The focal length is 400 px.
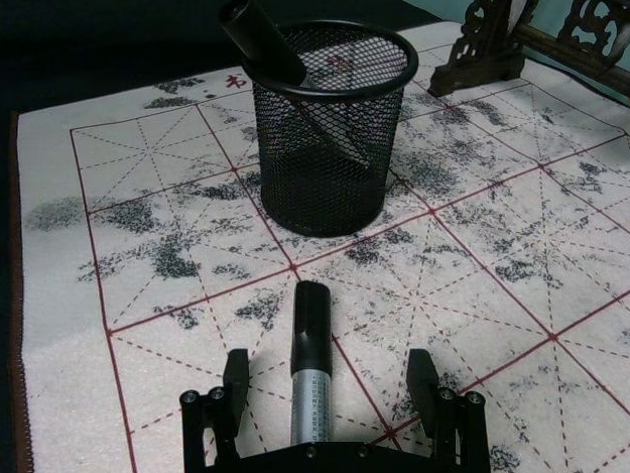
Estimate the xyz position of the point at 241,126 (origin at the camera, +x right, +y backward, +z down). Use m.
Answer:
(-0.059, -0.316, -0.088)

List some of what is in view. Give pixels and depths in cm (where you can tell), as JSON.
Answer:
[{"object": "black wire-mesh pen holder", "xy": [332, 130]}, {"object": "black cap", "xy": [312, 329], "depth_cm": 18.3}]

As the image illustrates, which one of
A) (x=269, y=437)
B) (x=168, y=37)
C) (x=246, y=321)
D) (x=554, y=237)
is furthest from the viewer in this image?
(x=168, y=37)

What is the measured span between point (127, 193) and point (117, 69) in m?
0.176

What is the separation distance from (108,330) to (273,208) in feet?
0.371

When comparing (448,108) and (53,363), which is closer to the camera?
(53,363)

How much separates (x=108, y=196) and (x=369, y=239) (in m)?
0.174

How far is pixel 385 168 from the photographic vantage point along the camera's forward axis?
0.235 meters

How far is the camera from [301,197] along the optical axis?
0.739 feet

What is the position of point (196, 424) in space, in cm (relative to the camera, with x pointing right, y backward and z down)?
(-3.9, -12.8, 6.1)

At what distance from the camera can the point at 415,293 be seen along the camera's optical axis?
219mm

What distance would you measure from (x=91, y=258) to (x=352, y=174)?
0.157m

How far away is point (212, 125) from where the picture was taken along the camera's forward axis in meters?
0.315

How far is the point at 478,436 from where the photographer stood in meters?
0.124

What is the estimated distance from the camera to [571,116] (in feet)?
1.112

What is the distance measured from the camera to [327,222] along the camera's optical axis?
23.6 cm

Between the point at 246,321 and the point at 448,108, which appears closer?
the point at 246,321

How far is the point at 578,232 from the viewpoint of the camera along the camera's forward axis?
0.249 meters
